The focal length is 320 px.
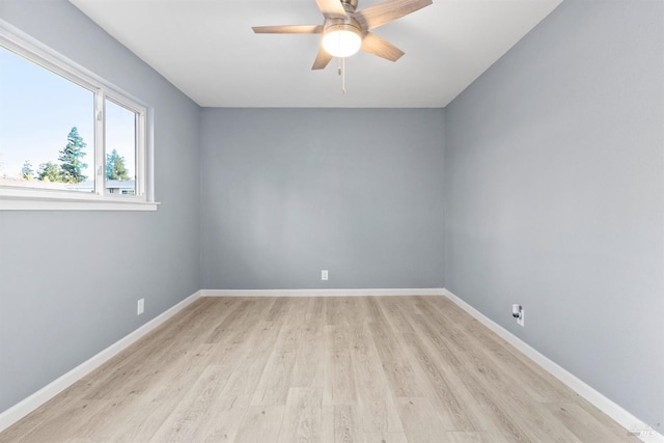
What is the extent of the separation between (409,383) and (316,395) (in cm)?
59

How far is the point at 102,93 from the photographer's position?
2.37m

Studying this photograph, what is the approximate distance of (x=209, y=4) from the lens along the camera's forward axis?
2.04 m

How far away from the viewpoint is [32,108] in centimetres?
185

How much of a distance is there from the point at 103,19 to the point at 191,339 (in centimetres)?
249

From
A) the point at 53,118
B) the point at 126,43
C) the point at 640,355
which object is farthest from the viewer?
the point at 126,43

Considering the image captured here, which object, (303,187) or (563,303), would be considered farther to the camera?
(303,187)

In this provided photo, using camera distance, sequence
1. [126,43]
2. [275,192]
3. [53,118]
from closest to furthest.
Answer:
[53,118]
[126,43]
[275,192]

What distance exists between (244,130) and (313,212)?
1.39 metres

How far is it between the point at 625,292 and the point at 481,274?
1.55 meters

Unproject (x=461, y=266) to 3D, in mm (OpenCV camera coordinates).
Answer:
(1493, 516, 3660)

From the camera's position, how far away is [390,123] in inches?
162

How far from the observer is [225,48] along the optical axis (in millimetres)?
2557

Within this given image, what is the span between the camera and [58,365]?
1.93 metres

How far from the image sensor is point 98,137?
7.64ft

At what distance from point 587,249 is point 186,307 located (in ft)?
12.2

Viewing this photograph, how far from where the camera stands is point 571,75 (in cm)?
195

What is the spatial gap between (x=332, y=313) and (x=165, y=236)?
189 cm

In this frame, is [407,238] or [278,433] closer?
[278,433]

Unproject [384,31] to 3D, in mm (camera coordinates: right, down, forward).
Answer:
(387, -1404, 2342)

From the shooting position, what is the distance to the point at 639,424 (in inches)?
60.1

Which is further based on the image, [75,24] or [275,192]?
[275,192]

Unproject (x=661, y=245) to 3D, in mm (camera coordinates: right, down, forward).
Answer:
(1499, 109, 1440)
